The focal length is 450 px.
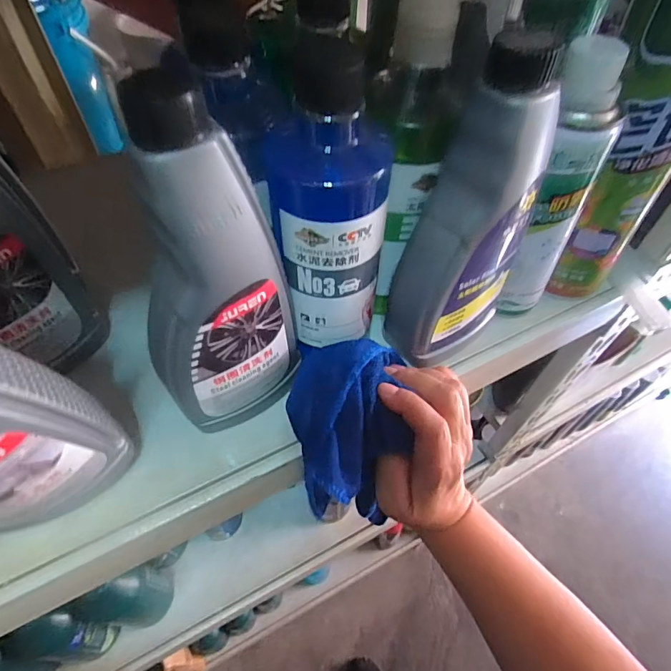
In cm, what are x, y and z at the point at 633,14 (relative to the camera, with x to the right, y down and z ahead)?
(16.0, -17.2, 24.3)

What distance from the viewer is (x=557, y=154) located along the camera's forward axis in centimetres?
25.6

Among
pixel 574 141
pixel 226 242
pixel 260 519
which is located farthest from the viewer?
pixel 260 519

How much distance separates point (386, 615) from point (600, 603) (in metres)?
0.64

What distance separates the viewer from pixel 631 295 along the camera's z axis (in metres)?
0.36

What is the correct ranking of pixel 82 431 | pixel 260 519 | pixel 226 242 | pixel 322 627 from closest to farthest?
1. pixel 226 242
2. pixel 82 431
3. pixel 260 519
4. pixel 322 627

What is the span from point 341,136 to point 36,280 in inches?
7.96

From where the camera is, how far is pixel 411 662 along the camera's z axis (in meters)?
1.13

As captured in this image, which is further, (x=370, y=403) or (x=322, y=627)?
(x=322, y=627)

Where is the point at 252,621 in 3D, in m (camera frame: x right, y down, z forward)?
(-0.187, 0.645, 1.023)

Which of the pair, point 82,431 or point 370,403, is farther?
point 370,403

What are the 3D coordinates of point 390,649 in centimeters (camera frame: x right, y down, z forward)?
(14.0, 79.0, 114.1)

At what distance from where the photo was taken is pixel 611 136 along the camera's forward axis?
252 millimetres

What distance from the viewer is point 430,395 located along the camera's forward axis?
0.28 metres

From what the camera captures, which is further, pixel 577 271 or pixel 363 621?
pixel 363 621

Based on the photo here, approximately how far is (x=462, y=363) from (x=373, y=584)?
3.675 feet

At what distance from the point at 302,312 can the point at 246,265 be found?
77mm

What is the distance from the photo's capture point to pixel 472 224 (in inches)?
9.72

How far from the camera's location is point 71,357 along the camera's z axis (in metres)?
0.32

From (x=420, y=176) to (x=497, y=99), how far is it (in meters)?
0.06

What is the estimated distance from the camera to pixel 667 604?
1329 millimetres

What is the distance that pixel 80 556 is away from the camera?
0.26 meters

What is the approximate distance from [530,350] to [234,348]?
253mm
